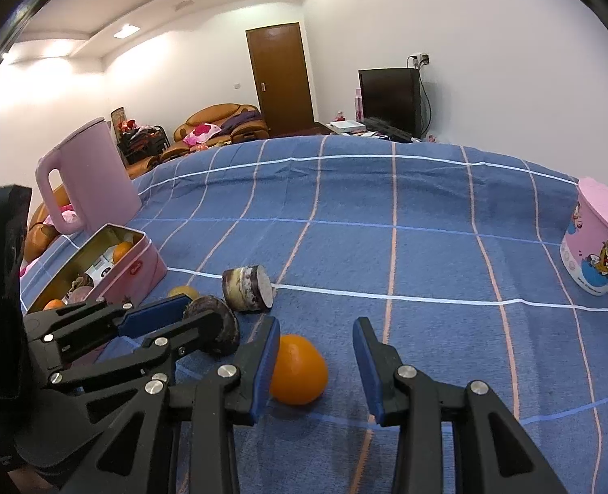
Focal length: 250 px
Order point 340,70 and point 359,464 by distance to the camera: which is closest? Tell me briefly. Point 359,464 is in front.
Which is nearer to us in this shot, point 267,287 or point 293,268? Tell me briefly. Point 267,287, I think.
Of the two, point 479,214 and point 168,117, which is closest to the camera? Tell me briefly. Point 479,214 is the nearer one.
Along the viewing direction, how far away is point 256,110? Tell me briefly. It's roughly 3.216 metres from the lens.
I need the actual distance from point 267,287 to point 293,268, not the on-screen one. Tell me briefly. Around 0.036 metres, point to point.
